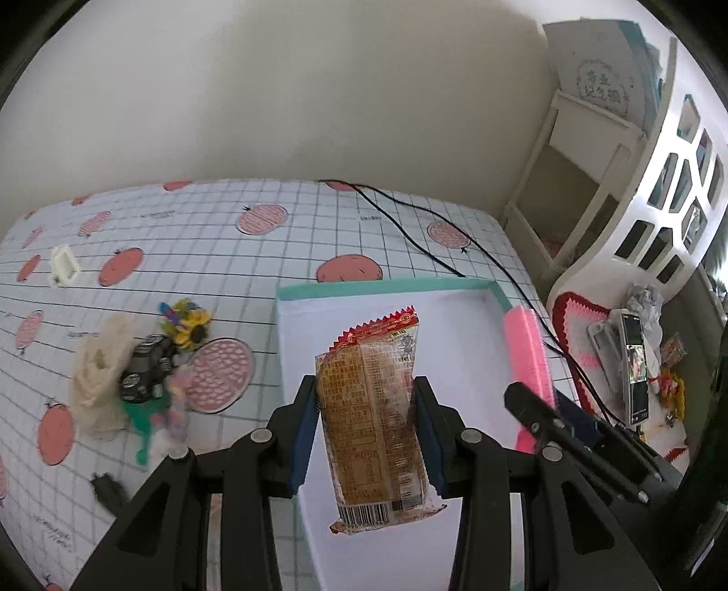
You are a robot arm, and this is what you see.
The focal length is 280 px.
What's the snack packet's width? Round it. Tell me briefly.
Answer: The snack packet: about 0.03 m.
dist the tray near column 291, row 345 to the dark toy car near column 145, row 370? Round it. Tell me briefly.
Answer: It comes to 0.12 m.
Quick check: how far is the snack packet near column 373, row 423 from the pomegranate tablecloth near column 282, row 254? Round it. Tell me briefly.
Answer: I'd say 0.24 m.
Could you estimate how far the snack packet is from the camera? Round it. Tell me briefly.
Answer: 0.10 m.
